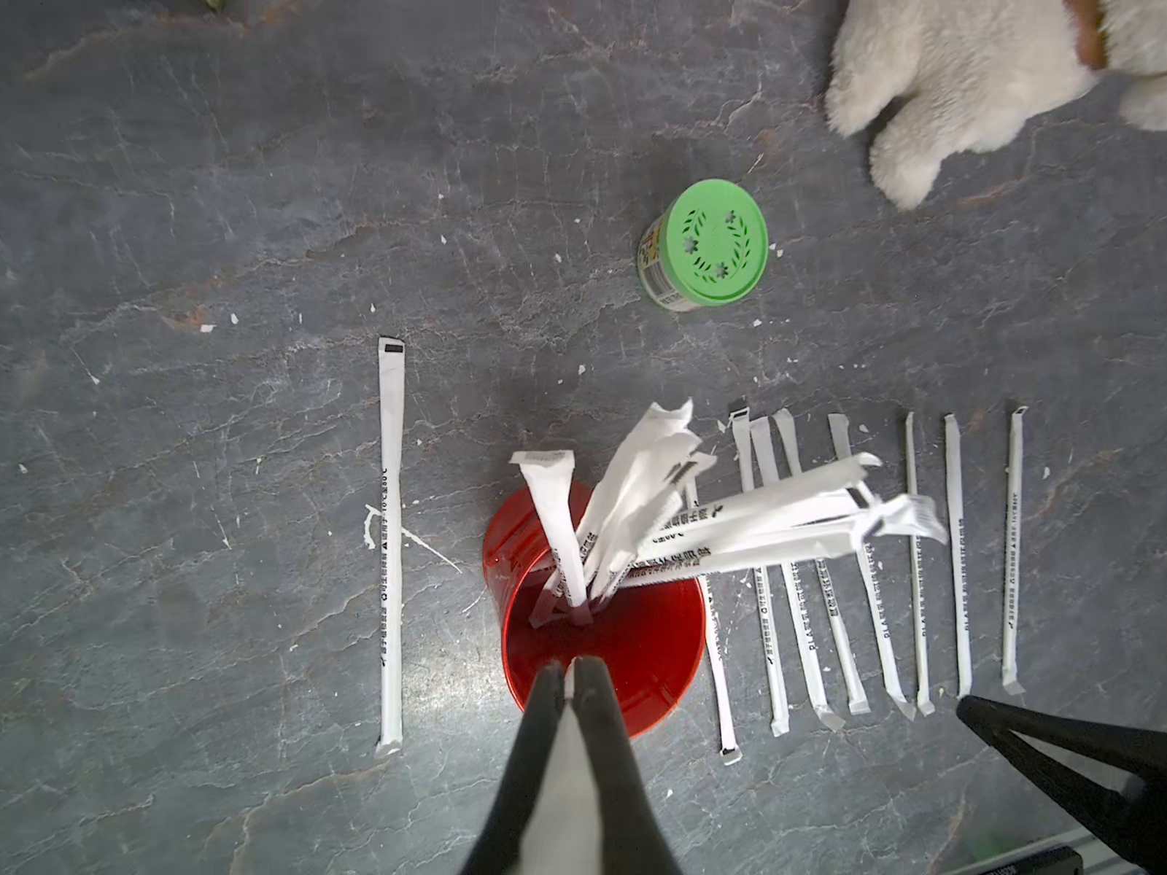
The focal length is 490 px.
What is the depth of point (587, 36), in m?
0.318
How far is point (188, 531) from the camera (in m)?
0.271
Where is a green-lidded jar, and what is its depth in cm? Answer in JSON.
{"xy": [699, 259], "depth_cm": 28.9}
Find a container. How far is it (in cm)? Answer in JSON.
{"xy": [646, 633], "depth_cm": 25.9}
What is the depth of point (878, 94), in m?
0.340
